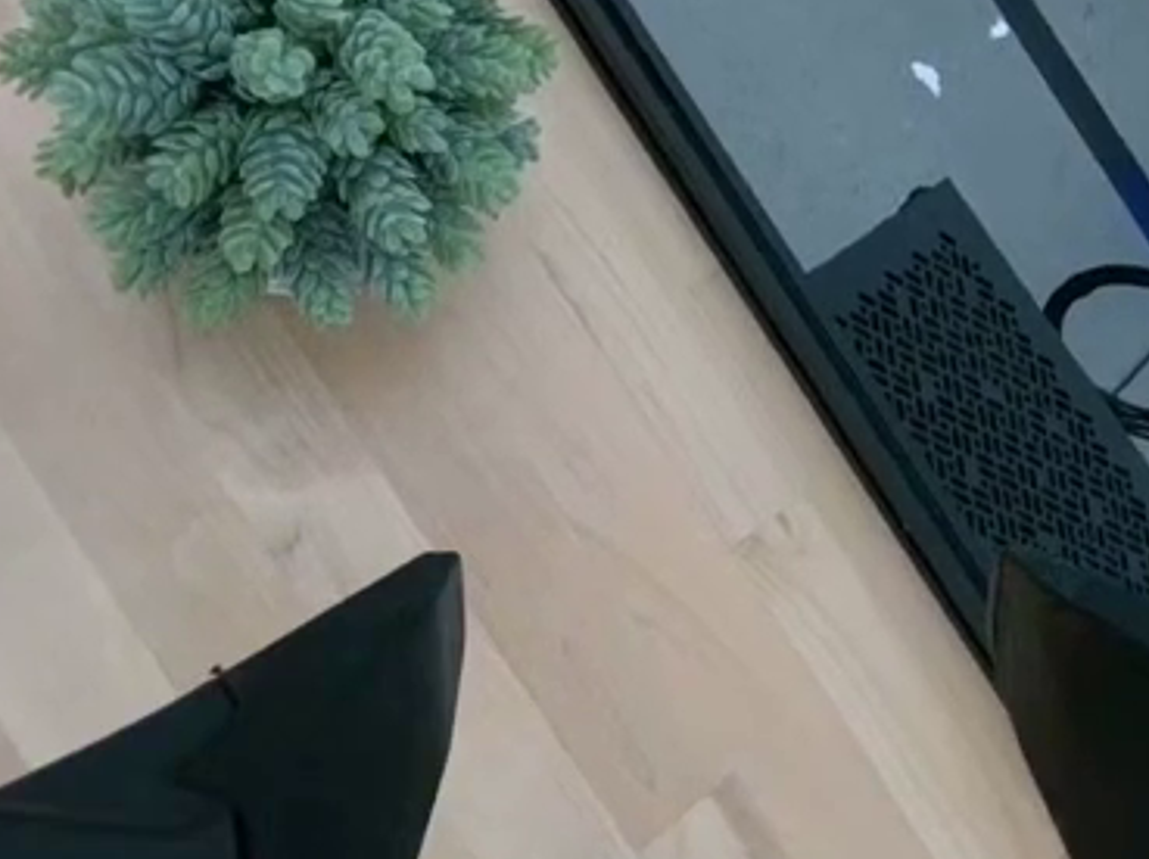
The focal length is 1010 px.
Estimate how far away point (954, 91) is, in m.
1.534
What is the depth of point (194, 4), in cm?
23.4
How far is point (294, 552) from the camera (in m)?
0.347
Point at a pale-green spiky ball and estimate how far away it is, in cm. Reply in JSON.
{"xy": [272, 51], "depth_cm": 23.9}
